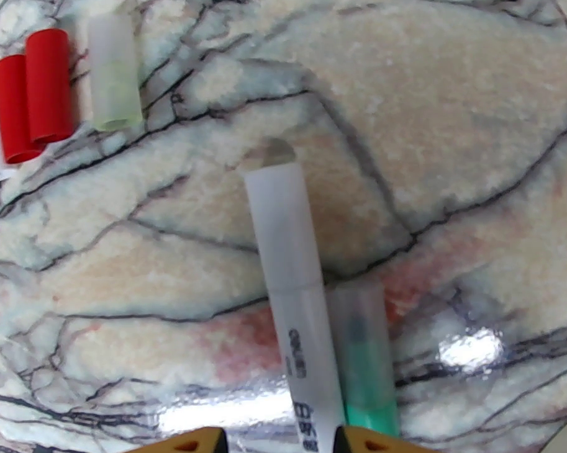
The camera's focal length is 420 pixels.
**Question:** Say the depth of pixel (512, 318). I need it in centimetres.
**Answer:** 10.9

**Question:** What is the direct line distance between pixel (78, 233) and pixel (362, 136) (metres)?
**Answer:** 0.098

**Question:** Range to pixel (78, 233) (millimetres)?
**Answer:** 131

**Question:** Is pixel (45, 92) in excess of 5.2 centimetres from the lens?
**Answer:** yes

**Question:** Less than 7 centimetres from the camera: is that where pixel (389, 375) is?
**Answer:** no

